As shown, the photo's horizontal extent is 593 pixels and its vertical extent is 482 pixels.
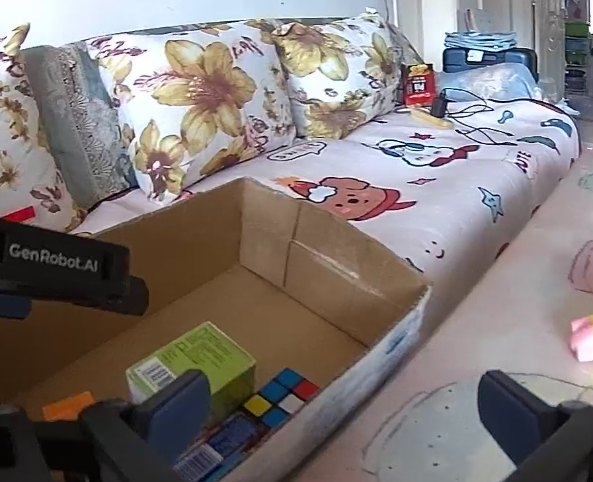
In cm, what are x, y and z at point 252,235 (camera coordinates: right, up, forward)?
(-3.9, 0.5, 43.6)

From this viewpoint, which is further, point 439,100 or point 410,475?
point 439,100

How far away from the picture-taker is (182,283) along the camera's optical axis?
414 mm

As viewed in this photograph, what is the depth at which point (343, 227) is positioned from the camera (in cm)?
37.7

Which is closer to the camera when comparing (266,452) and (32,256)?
(32,256)

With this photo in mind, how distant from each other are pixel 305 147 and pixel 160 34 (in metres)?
0.439

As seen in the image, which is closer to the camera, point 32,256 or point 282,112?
point 32,256

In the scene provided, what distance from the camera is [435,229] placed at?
2.321ft

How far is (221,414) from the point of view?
265 millimetres

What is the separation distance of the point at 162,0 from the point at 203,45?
13.24 inches

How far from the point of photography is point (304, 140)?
1.260m

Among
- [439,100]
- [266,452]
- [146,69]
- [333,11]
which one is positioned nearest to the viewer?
[266,452]

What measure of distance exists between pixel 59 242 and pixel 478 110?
1584mm

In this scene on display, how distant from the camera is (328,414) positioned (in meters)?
0.256

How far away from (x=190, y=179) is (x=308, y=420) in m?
0.739

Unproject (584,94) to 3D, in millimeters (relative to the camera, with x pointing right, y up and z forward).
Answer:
(2745, 1464, 4050)

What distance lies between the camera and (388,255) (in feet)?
1.159

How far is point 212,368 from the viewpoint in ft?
0.864

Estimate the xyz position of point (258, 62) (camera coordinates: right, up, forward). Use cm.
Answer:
(-9.0, 39.4, 104.5)

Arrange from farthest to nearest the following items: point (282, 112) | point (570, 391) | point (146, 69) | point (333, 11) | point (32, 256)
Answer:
point (333, 11) → point (282, 112) → point (146, 69) → point (570, 391) → point (32, 256)

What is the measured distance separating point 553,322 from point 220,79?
79.9 cm

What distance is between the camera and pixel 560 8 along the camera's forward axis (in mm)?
3689

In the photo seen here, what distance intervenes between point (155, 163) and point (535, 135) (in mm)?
1029
